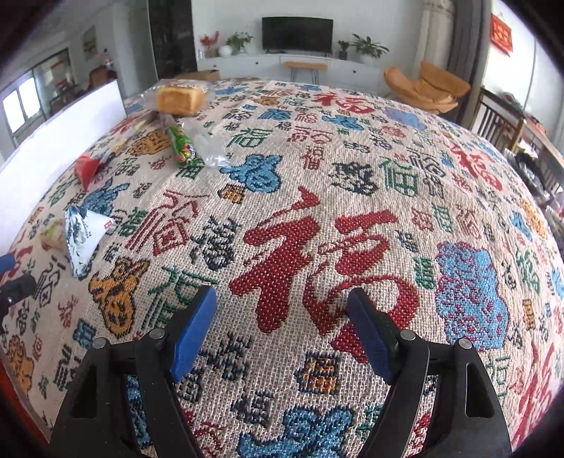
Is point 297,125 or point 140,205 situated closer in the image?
point 140,205

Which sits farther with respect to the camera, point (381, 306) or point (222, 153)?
point (222, 153)

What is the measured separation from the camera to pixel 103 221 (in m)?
0.137

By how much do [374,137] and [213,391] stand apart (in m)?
0.305

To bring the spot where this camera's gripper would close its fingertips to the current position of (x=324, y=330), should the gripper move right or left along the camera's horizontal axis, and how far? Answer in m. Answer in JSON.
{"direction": "right", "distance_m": 0.023}

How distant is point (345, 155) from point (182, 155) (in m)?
0.161

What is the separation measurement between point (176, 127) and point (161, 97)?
10.5cm

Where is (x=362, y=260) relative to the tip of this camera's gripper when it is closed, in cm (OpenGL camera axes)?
(5.4, 1.9, -0.6)

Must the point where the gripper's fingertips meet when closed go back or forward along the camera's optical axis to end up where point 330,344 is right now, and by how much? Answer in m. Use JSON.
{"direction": "back", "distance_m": 0.028}

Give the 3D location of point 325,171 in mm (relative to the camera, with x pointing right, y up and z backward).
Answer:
(42, 57, -193)

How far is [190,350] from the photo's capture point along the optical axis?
72 mm

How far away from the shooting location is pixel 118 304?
0.354 ft

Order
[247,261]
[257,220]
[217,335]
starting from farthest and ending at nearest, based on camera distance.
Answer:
[257,220] → [247,261] → [217,335]

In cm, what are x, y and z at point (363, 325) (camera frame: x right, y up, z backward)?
(3.8, -4.1, -8.7)

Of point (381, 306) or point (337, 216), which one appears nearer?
point (381, 306)

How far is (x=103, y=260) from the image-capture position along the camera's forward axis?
0.420ft

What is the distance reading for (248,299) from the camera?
119mm

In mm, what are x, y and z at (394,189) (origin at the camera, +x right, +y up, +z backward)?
(109, 41, -182)

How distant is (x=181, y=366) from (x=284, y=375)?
5.4 cm

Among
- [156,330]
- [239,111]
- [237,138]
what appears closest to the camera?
[156,330]

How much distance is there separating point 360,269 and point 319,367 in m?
0.066

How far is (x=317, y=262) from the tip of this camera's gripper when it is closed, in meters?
0.029

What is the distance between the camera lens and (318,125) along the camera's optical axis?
0.855 ft

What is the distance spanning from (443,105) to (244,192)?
5.959ft

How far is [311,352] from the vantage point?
0.325 ft

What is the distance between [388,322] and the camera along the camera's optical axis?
3.00 inches

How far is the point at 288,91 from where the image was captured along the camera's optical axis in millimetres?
368
